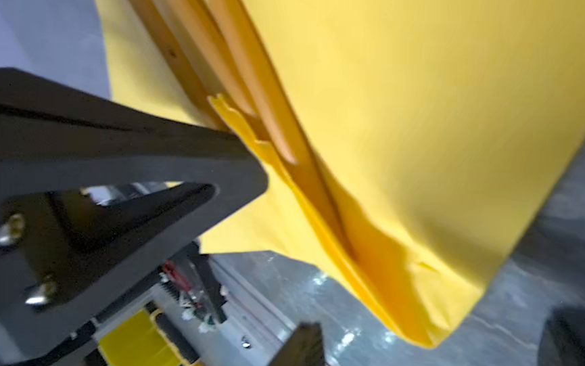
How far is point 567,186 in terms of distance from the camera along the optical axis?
6.7 cm

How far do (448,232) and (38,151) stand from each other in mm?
104

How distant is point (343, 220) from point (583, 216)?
0.232 feet

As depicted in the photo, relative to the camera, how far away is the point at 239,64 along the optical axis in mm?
126

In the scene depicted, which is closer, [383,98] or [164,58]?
[383,98]

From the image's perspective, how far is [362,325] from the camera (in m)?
0.182

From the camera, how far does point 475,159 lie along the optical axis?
78 mm

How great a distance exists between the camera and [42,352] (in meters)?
0.166

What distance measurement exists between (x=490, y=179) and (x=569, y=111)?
2.2cm

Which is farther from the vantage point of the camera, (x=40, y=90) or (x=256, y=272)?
(x=256, y=272)

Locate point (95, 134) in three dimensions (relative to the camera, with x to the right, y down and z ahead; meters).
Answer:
(-0.051, -0.014, 0.146)

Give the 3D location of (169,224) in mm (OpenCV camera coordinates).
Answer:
(-34, 10, 160)

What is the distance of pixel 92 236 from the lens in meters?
0.174

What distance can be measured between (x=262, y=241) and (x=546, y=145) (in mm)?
142

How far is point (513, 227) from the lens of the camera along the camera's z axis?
80 mm

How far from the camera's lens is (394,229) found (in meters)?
0.110

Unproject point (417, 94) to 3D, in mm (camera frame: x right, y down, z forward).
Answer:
(22, -15, 79)

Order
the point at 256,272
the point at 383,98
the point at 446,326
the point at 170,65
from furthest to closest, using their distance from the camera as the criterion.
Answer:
the point at 256,272
the point at 170,65
the point at 446,326
the point at 383,98

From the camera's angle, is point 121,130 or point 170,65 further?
point 170,65

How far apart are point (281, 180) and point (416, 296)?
55 millimetres

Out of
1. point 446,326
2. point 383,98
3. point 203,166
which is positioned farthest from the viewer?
point 203,166

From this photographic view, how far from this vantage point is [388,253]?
0.385 ft

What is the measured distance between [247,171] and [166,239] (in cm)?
3.0
